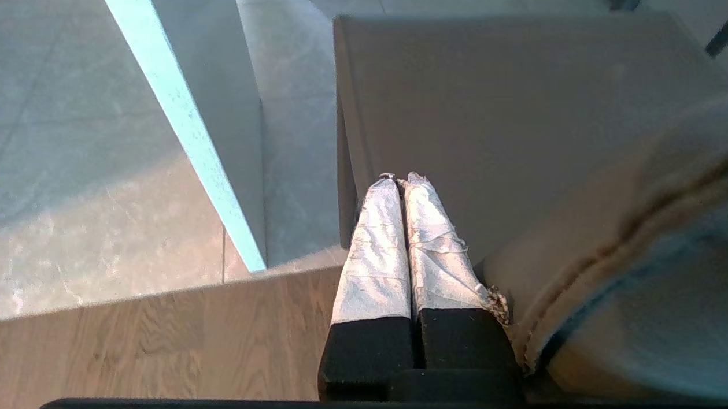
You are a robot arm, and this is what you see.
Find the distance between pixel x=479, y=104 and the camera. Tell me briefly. Close to 357 millimeters.
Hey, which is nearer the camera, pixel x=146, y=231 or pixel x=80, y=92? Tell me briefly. Pixel x=146, y=231.
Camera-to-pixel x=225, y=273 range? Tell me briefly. Its depth is about 892 millimeters.
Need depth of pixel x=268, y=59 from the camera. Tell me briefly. That's 1369 millimeters.
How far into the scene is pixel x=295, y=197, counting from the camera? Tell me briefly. That's 1025 millimeters.
